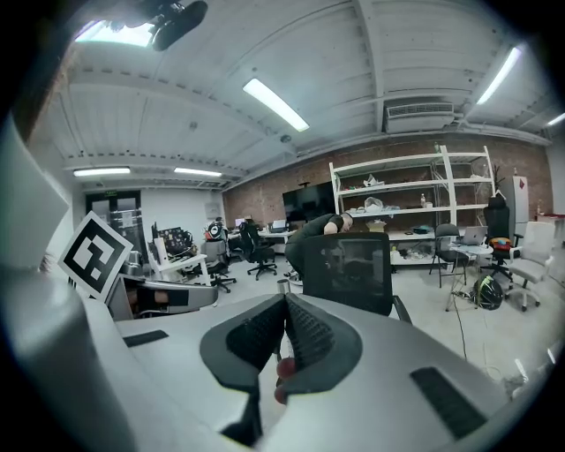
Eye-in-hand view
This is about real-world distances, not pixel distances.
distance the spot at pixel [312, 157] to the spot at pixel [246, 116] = 1.93 metres
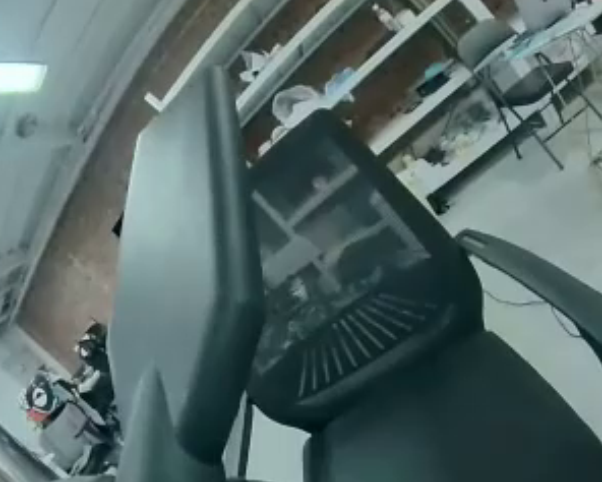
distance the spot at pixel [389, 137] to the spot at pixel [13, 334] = 6.26 metres
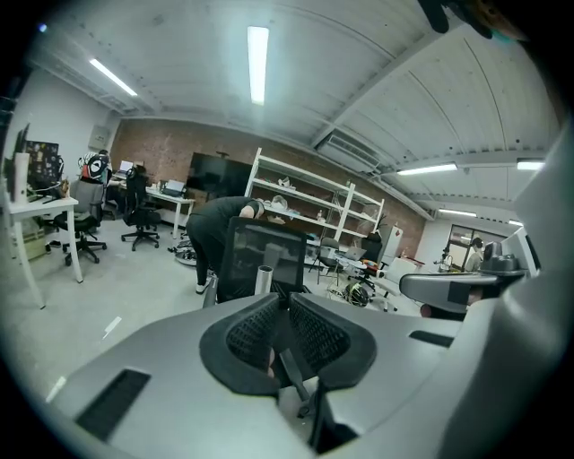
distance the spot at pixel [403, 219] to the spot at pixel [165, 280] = 6.56 metres
